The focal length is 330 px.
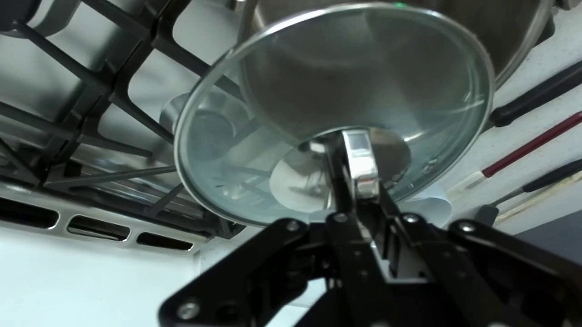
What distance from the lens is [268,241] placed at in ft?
0.363

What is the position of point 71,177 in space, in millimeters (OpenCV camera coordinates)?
(-260, 15, 393)

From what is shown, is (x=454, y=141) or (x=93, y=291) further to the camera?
(x=93, y=291)

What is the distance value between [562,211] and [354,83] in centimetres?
86.8

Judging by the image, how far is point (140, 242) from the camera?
0.494 metres

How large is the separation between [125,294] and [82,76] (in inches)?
13.59

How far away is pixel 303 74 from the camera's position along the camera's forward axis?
150 millimetres

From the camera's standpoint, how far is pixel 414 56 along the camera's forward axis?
0.500 ft

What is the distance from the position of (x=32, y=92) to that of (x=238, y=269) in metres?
0.389

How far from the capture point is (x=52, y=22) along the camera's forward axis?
29.1 cm

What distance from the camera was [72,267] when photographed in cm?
45.9

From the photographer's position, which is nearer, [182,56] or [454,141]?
[454,141]

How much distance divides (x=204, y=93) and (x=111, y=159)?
0.353 metres

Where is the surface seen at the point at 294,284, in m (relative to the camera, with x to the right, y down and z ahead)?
(0.001, 0.044, 0.122)

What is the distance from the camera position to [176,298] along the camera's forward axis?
0.087m

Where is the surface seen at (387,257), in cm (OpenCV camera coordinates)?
(3.8, 3.7, 13.3)

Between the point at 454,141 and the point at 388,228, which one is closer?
the point at 388,228

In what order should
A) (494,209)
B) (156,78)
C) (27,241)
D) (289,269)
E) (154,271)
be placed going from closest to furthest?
(289,269) → (156,78) → (27,241) → (154,271) → (494,209)

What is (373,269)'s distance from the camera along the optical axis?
9.1cm

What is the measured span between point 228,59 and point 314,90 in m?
0.044

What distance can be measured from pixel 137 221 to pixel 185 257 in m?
0.128

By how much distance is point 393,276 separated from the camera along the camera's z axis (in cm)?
12.6

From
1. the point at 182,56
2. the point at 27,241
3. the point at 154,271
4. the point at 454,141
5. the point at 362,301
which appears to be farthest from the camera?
the point at 154,271
